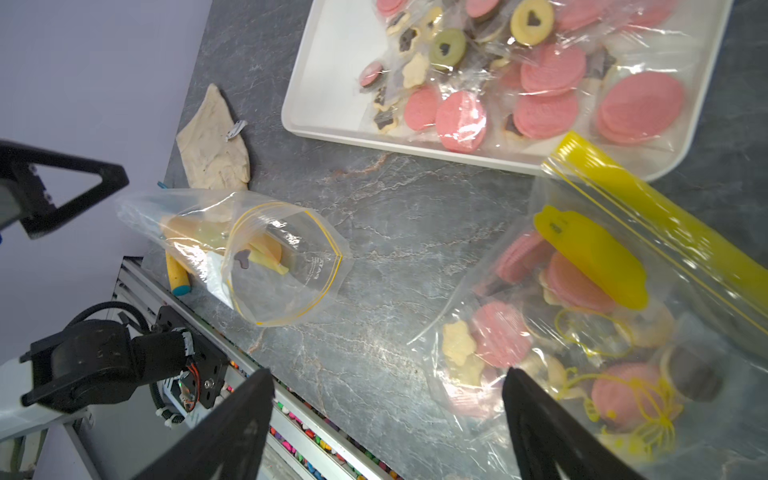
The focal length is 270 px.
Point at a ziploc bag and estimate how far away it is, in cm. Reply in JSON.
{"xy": [268, 255], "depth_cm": 33.8}
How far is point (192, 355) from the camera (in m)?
0.400
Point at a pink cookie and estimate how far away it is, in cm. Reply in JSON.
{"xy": [460, 121], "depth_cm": 22.9}
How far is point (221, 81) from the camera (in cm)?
48.5
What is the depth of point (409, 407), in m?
0.252
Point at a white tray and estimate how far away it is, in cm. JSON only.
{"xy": [345, 39], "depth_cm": 34.5}
